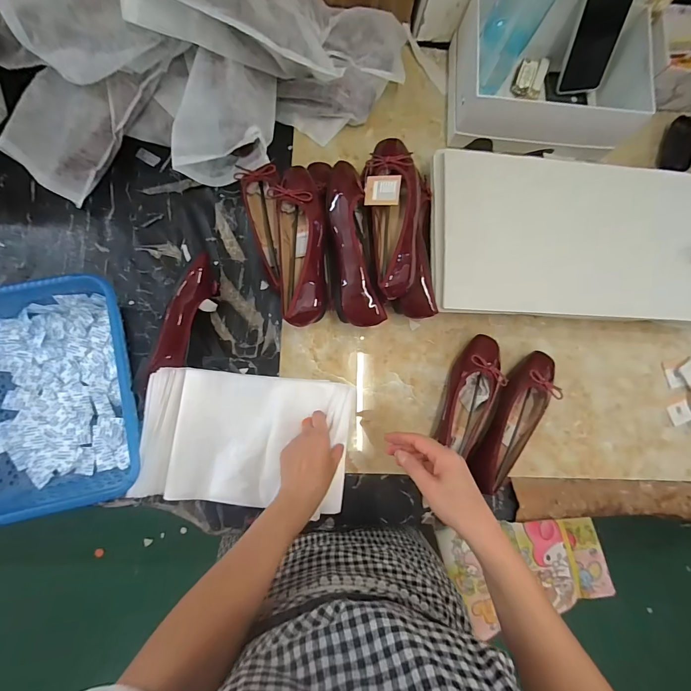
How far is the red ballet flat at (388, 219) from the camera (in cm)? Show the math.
Edge pixels: (388, 138), (402, 296)
Actual span ≈ 24.5 cm
Span in pixels = √((402 - 388)² + (296 - 138)²) = 159 px
Focal length ≈ 360 px
Distance = focal length · actual span / span in pixels = 360 · 24.5 / 159 = 55.5 cm
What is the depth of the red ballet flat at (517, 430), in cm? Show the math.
Edge pixels: (552, 359), (473, 476)
Actual span ≈ 23.6 cm
Span in pixels = √((552 - 473)² + (476 - 359)²) = 141 px
Distance = focal length · actual span / span in pixels = 360 · 23.6 / 141 = 60.3 cm
